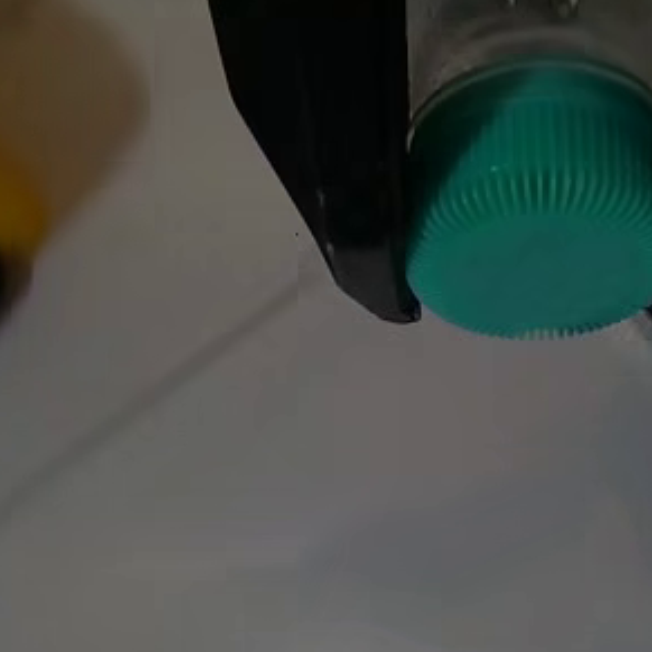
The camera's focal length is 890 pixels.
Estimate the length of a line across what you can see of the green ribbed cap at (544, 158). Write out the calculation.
True span ≈ 2.7 cm
Opposite edges: (544, 63), (544, 334)
Apparent span = 334 - 63 = 271 px
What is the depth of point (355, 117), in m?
0.07
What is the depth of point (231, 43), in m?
0.07
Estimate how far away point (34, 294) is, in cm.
66.6
